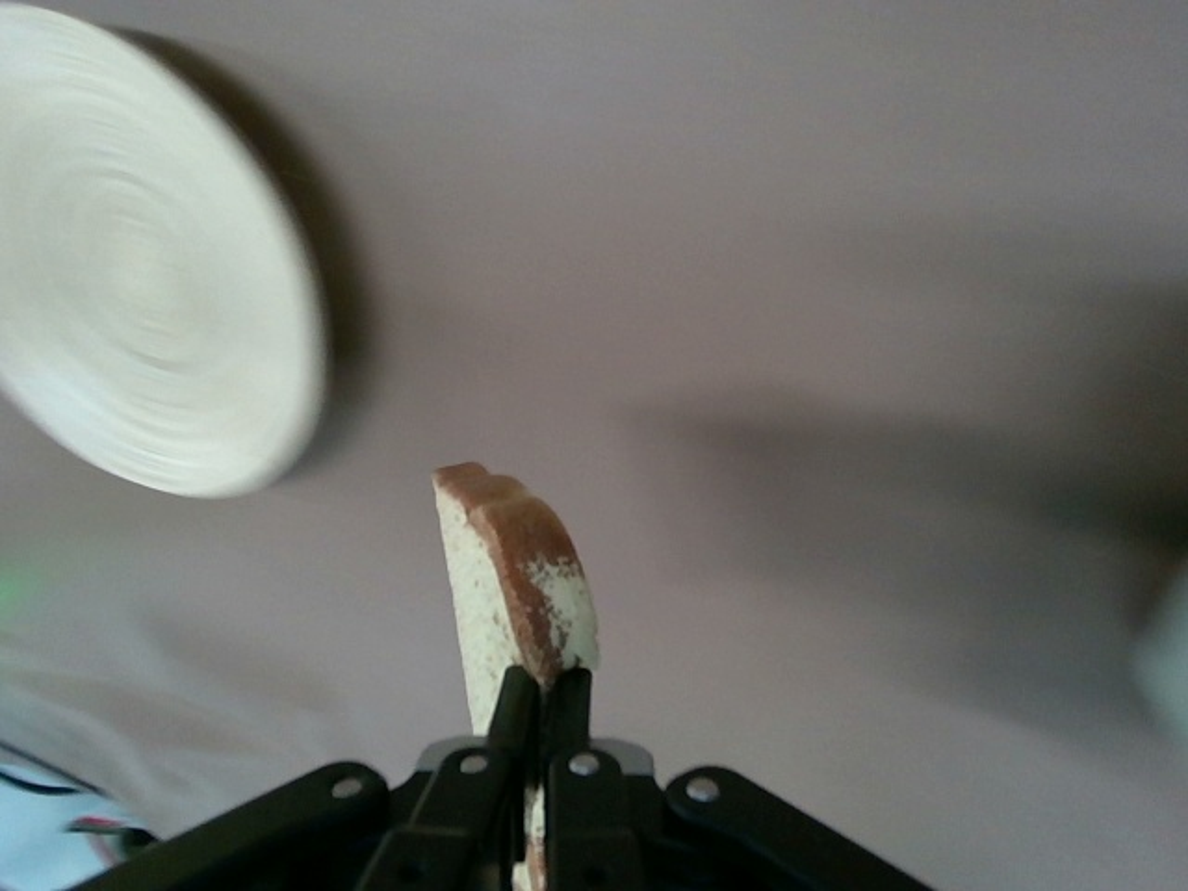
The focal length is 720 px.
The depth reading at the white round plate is 475 mm.
